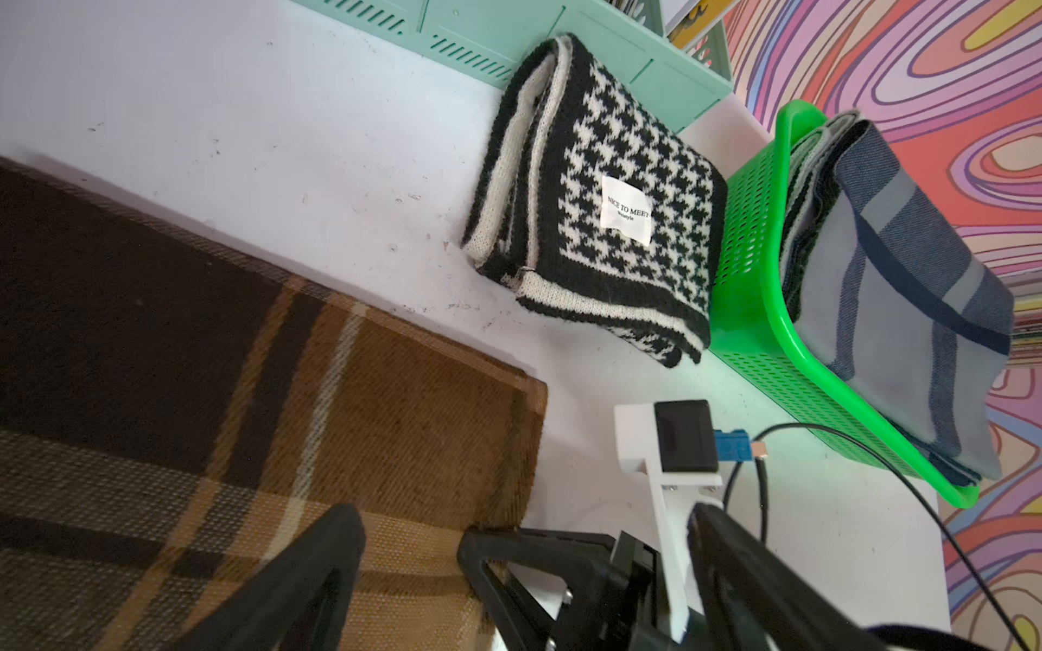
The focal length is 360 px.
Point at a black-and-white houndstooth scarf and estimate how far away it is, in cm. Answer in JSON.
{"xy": [573, 129], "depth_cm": 24.6}
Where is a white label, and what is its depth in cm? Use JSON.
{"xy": [624, 202], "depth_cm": 27.7}
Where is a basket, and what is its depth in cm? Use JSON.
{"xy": [757, 344], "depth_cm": 29.3}
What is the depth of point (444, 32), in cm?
24.9
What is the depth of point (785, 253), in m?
0.32
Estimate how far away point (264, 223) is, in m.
0.20
